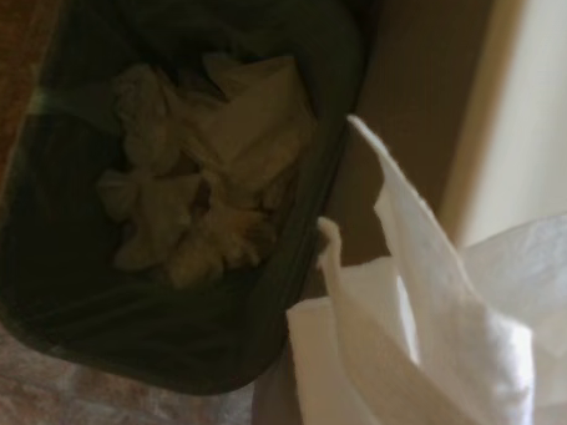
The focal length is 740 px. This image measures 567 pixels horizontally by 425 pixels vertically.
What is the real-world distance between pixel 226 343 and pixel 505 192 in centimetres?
52.4

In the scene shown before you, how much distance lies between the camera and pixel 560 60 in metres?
0.197

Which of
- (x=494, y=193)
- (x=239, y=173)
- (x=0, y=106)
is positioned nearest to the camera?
(x=494, y=193)

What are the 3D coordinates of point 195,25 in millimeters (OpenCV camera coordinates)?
(-86, -182, 728)

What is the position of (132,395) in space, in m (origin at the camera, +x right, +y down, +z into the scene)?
(-0.206, 0.251, 1.041)

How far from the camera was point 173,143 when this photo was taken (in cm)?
83.9

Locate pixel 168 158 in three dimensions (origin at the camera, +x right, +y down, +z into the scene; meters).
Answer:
(-0.131, -0.061, 0.856)

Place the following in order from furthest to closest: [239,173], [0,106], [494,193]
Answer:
[0,106]
[239,173]
[494,193]

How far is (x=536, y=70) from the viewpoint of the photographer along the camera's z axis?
0.197m

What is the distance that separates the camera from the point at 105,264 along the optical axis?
0.880m

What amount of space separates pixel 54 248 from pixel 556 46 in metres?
0.617

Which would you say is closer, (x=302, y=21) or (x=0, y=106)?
(x=302, y=21)

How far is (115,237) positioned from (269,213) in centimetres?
19.7

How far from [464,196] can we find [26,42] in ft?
3.144

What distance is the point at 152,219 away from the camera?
0.875 m

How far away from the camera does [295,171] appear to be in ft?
2.789

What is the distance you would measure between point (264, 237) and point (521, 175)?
2.148ft

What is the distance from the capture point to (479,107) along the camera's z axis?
0.659 feet

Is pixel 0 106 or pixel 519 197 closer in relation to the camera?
pixel 519 197

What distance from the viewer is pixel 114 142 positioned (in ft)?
2.682

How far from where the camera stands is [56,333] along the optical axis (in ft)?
2.179

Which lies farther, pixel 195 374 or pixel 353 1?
pixel 353 1

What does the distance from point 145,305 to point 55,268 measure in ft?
0.319
